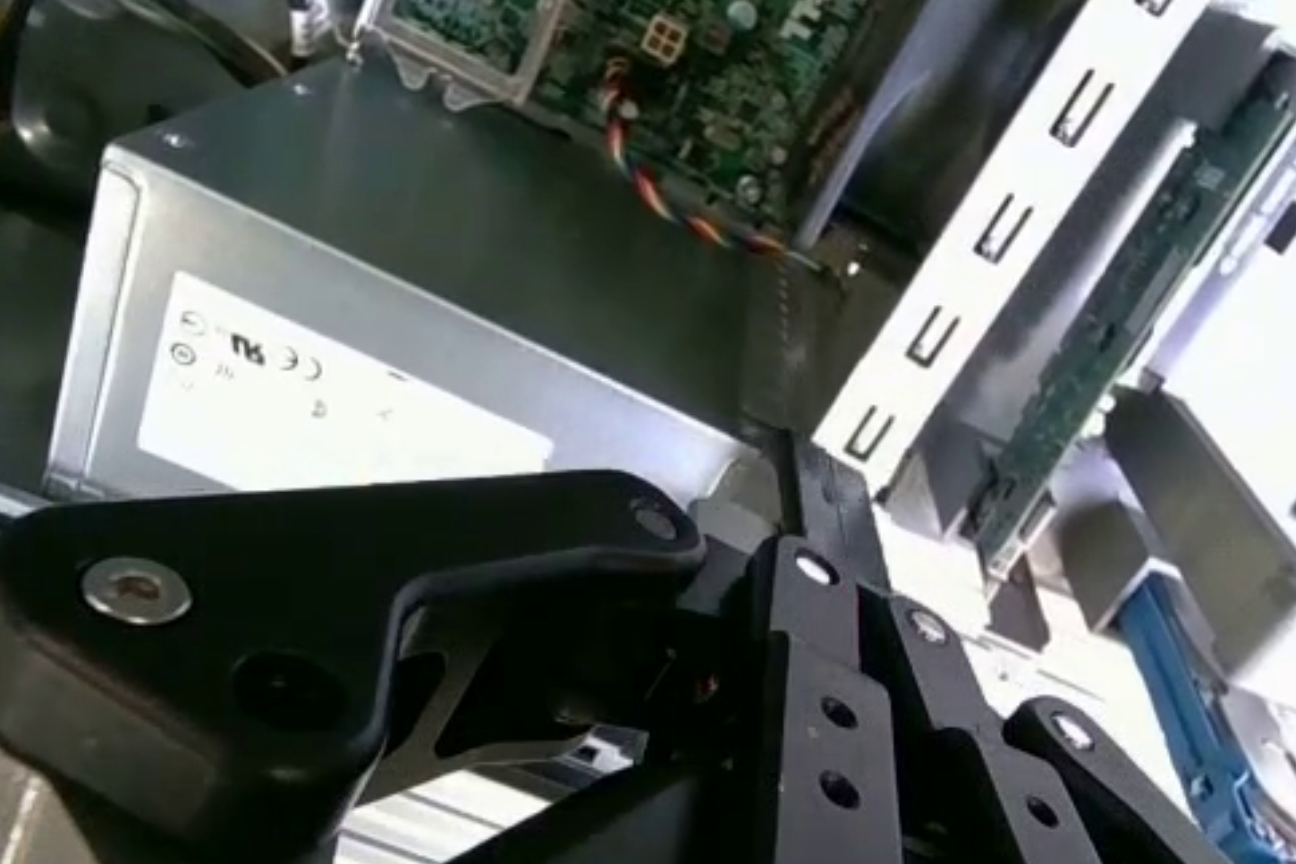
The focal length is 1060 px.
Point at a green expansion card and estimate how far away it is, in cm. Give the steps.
Position in the image: (1211, 178)
Edge pixels: (978, 543), (1273, 86)
Apparent size = √((1273 − 978)² + (543 − 86)²) = 544 px
Real size ≈ 14.9 cm
Distance from the camera = focal length × real size / apparent size = 1060 × 14.9 / 544 = 29.0 cm
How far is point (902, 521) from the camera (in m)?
0.404
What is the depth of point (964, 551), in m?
0.342
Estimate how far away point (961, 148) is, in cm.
18.8
